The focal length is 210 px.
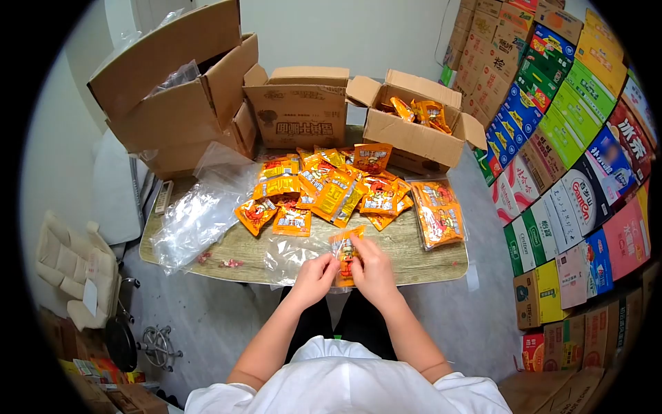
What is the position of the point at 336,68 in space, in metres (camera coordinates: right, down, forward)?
(-0.016, -0.452, 0.574)

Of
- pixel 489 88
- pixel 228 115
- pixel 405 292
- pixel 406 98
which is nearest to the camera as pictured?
pixel 228 115

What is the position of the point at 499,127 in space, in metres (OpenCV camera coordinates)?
(1.329, -0.681, 1.319)

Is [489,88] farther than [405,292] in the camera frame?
Yes

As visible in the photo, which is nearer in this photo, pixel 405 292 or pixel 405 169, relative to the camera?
pixel 405 169

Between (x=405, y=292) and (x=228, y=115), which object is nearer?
(x=228, y=115)

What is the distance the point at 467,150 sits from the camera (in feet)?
5.57

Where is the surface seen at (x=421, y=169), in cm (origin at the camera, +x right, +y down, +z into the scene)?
(23.1, -11.3, 58.0)

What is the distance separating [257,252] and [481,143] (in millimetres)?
642

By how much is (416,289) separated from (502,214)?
38.63 inches

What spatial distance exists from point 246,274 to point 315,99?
1.480ft

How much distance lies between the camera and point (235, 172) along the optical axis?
1.806 feet

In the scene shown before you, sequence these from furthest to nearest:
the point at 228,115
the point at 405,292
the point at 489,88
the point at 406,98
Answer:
the point at 489,88 → the point at 405,292 → the point at 406,98 → the point at 228,115

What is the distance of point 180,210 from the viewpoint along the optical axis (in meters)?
0.47

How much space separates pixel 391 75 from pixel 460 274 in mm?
611

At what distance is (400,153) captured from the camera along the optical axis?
1.954ft

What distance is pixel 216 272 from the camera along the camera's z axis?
0.44m

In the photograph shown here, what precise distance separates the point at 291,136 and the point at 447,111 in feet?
1.58

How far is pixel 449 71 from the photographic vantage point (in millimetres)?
1870

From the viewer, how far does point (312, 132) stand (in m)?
0.57

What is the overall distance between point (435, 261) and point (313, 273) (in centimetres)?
30.7

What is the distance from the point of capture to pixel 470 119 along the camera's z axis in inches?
19.71

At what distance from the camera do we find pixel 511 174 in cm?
125.4
